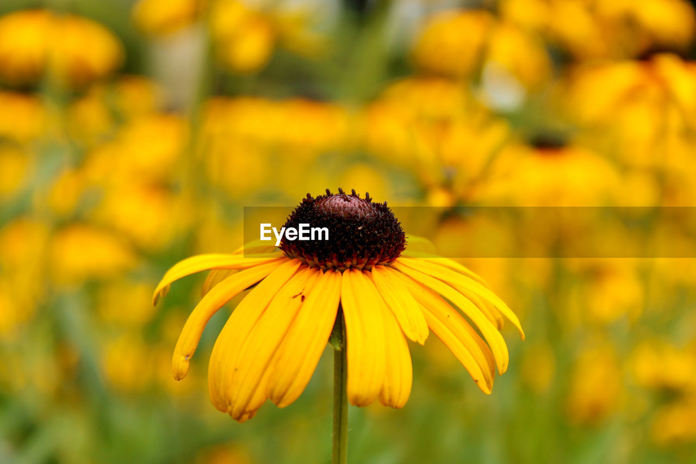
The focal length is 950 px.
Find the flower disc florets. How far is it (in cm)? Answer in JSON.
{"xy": [347, 232], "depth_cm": 16.7}
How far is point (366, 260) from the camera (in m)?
0.167
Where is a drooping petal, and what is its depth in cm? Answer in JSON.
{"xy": [266, 342], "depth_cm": 14.7}
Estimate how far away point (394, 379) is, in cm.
14.2
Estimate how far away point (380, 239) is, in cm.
16.9
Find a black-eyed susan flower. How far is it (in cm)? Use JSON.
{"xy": [329, 298], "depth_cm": 15.5}
